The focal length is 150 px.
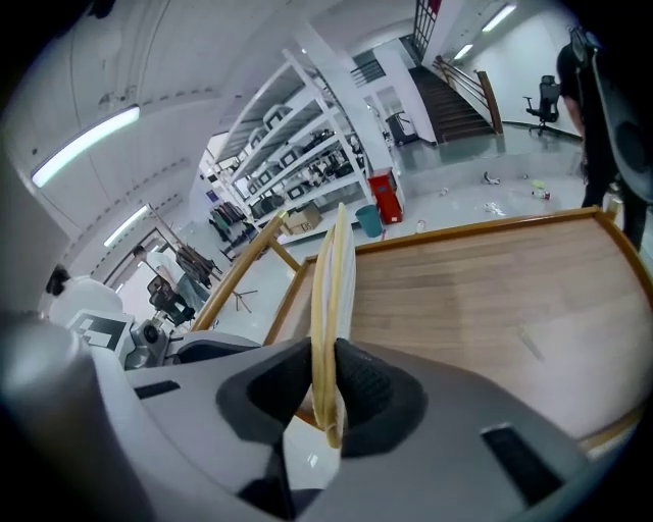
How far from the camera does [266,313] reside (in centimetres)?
165.7

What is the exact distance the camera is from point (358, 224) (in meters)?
1.92

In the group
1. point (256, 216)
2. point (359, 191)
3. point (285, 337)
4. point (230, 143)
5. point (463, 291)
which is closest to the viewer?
point (463, 291)

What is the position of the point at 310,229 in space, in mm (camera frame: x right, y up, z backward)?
(-206, 489, -2087)

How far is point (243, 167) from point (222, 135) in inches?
236.99

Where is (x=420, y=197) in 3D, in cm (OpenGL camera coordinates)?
(114.6, 82.2, -160.3)

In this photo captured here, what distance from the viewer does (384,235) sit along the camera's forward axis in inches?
58.00

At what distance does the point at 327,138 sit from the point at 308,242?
56.80 inches

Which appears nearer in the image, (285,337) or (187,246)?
(285,337)

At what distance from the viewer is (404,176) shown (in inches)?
63.81

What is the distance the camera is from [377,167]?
1.56 meters

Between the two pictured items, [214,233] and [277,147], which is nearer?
[277,147]

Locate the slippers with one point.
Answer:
(336, 270)

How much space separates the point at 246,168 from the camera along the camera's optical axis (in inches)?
70.49

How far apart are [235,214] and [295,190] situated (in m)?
3.99

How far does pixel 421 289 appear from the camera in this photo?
188mm

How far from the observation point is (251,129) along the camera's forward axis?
1580 millimetres

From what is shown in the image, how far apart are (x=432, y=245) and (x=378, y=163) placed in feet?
5.87
